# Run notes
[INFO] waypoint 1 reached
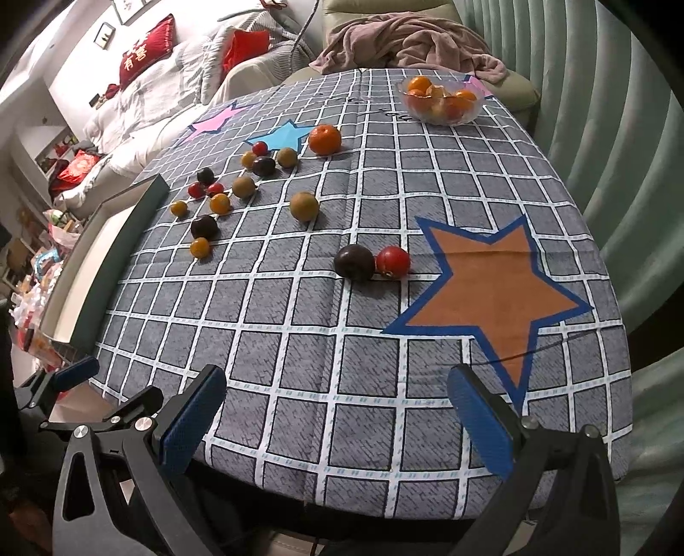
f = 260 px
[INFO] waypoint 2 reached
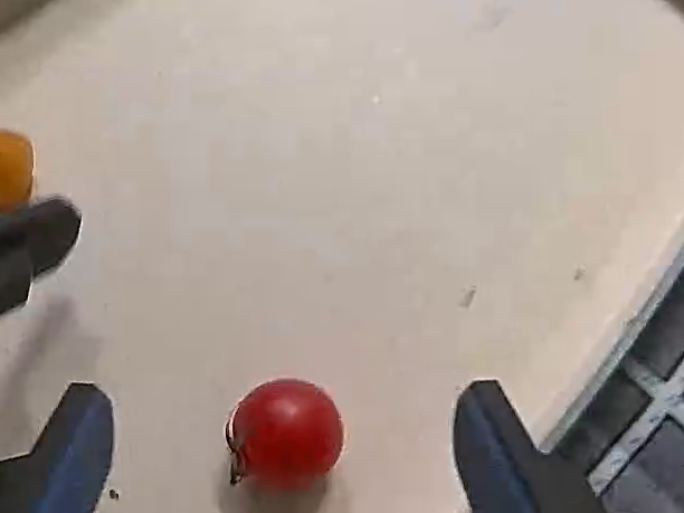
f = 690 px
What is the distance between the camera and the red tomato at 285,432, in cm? About 12.9 centimetres.
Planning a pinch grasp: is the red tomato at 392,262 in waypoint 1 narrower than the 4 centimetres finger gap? Yes
